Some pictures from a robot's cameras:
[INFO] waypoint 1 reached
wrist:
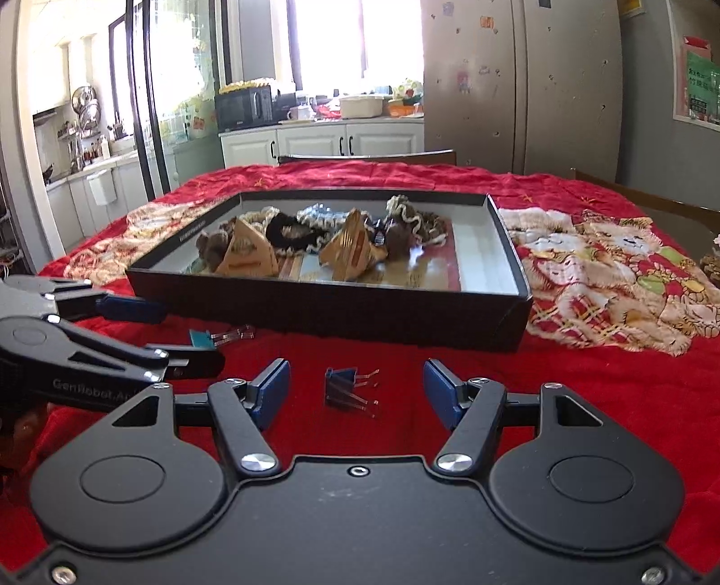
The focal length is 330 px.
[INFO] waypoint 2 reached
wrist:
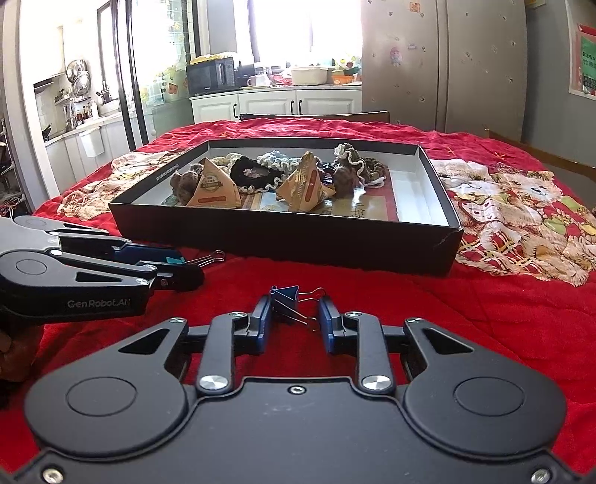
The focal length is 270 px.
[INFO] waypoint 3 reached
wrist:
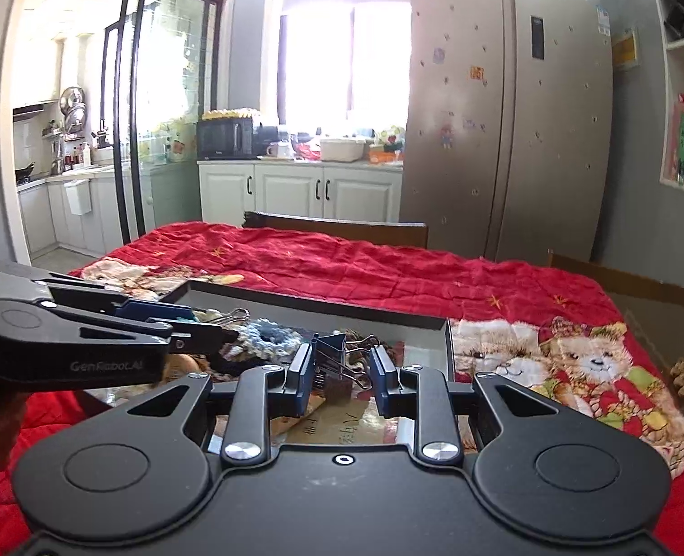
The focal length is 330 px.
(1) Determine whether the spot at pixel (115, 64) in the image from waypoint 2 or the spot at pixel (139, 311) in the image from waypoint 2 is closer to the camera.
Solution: The spot at pixel (139, 311) in the image from waypoint 2 is nearer the lens.
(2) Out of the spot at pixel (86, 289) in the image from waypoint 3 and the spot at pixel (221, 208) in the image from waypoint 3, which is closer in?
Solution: The closer one is the spot at pixel (86, 289) in the image from waypoint 3.
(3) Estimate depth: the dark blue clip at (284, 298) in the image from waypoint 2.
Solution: That's 5.5 in.
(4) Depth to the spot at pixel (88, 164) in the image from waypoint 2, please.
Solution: 98.3 in.
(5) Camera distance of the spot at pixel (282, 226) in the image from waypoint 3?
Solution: 32.4 in or so.
